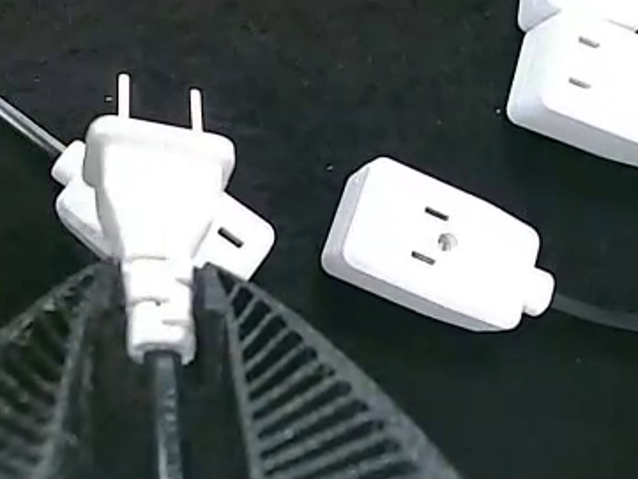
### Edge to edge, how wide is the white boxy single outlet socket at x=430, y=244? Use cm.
roughly 3.2 cm

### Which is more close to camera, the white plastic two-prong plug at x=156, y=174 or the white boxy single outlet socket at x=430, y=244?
the white plastic two-prong plug

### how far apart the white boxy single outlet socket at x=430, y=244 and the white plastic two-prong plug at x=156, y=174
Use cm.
roughly 9.6 cm

